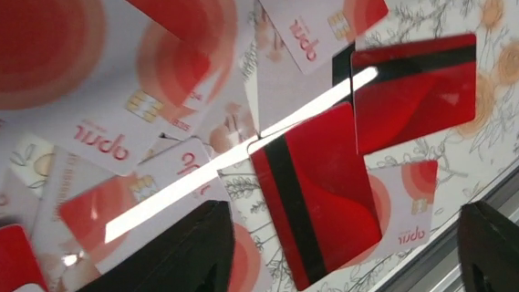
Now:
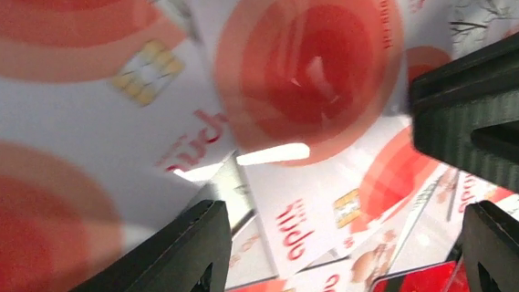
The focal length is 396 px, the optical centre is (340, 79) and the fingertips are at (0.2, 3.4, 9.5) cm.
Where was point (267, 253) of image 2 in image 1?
[91, 163]
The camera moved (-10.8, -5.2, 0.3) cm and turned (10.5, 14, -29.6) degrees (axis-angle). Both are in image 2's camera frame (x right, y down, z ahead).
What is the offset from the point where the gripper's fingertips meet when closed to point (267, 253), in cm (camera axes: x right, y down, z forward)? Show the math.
In image 1: (91, 163)
Lens distortion: small
Without the rotation = (91, 163) rotated by (-10.5, -14, 29.6) degrees = (-113, 65)
Disparity in x = -113 - 267 = -380 px
Pixels from centre = -113 - 340 = -453 px
Depth = (focal length * move right - pixels from centre * move ahead) / disparity = (396 * (-10.8) - (-453) * 0.3) / (-380) = (-4276.8 - (-135.9)) / (-380) = -4140.9 / (-380) = 10.9 cm
Right of the camera = (x - centre x) * depth / focal length = (267 - 340) * 10.9 / 396 = -2.0 cm
Down from the camera = (y - centre y) * depth / focal length = (253 - 79) * 10.9 / 396 = 4.8 cm
Offset = (right, down, depth) - fingertips = (-2.0, 4.8, 10.9) - (0.2, 3.4, 9.5) = (-2.2, 1.4, 1.4) cm
Between the fingers? maybe
